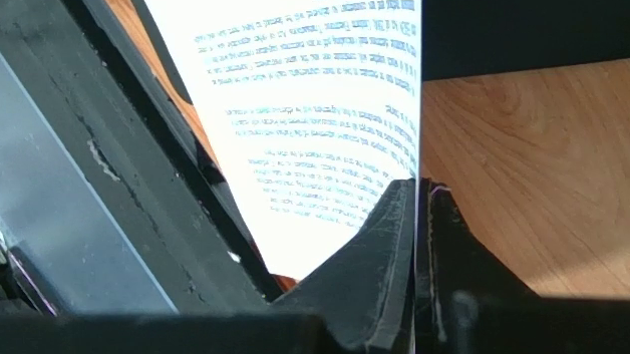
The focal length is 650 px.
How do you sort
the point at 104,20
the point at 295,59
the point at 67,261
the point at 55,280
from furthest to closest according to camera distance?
1. the point at 55,280
2. the point at 67,261
3. the point at 104,20
4. the point at 295,59

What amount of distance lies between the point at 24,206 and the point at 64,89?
275 mm

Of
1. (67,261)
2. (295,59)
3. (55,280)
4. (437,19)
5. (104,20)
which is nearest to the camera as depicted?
(437,19)

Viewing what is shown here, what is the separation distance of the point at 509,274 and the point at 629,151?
0.217ft

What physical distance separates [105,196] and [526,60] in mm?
340

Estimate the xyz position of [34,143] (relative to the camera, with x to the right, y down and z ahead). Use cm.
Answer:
(-19.5, -2.5, 49.0)

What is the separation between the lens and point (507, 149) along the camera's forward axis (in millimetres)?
161

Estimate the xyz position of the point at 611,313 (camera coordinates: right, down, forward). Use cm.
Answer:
(1.5, 0.7, 3.2)

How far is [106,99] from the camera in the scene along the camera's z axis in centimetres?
34.7

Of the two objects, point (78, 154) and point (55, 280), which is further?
point (55, 280)

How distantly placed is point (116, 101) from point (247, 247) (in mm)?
97

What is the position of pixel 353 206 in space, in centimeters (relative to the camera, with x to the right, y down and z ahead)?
(1.1, 0.8, 17.3)

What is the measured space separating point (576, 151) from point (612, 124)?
0.013 meters

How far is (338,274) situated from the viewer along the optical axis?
0.300 feet

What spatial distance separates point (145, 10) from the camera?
0.270m

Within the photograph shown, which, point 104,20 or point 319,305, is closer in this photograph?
point 319,305

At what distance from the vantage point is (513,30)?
0.140 m

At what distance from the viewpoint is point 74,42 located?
0.339 meters

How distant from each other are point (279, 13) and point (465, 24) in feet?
0.174

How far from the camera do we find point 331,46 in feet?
0.531

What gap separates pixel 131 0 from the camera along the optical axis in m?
0.276

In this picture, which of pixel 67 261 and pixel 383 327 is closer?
pixel 383 327

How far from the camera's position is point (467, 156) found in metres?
0.174
